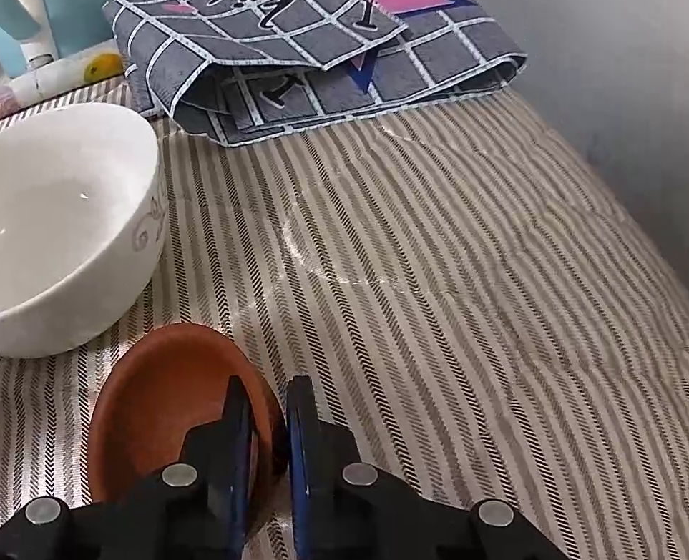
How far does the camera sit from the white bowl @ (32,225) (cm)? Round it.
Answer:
About 17 centimetres
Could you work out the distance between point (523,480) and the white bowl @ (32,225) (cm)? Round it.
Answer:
About 24 centimetres
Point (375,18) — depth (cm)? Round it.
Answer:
About 27 centimetres
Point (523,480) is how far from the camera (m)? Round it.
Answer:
About 0.14 metres
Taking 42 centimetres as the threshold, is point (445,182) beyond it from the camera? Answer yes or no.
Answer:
No
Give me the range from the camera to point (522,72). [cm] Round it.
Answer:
About 43 centimetres
